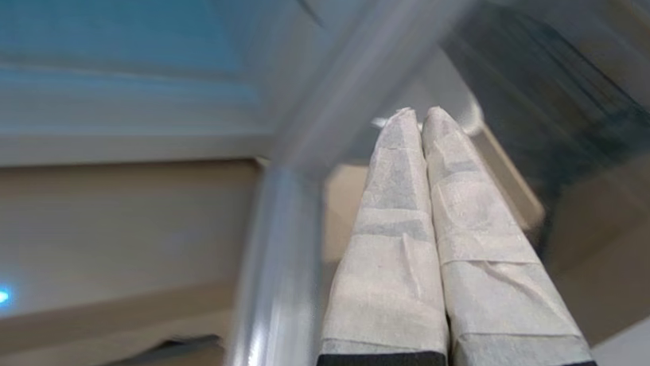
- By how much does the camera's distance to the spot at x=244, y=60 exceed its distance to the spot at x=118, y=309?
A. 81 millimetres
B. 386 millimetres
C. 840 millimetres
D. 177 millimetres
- A
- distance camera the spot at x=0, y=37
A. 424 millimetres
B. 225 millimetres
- A
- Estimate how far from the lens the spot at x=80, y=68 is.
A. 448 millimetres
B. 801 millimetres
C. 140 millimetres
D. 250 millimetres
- A
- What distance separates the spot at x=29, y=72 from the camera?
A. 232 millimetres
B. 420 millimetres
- B
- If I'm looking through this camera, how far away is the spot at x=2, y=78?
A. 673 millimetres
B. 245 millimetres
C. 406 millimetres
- C
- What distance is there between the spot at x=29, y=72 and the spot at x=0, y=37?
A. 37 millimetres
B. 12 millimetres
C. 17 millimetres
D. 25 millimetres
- A
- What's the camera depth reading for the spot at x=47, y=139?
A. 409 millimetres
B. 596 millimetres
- A
